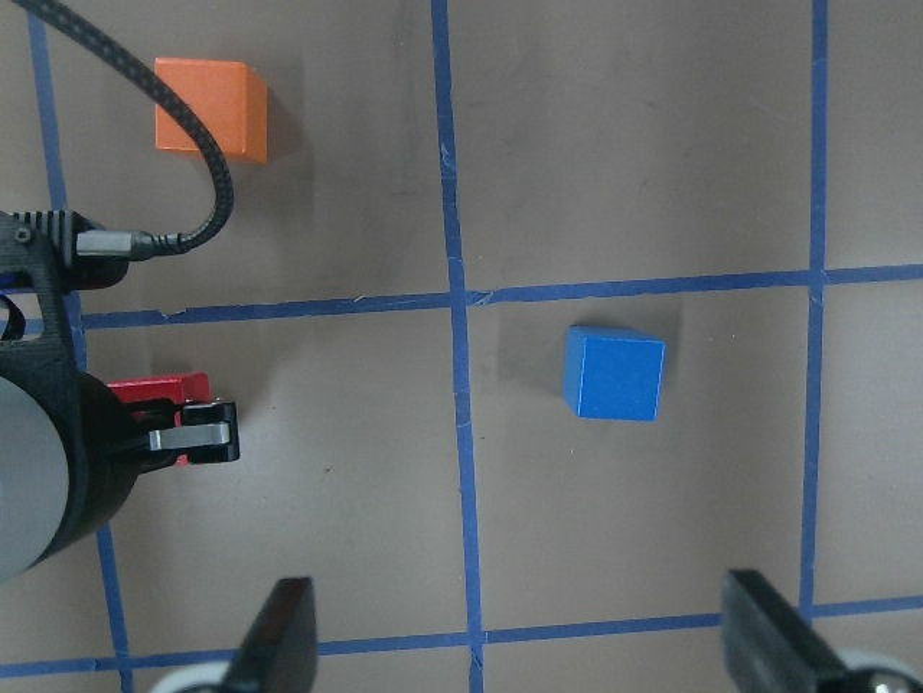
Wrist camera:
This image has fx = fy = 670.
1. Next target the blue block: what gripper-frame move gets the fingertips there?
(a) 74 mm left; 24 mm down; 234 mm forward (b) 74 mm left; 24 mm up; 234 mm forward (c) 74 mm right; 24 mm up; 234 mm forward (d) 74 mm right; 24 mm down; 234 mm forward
(c) 74 mm right; 24 mm up; 234 mm forward
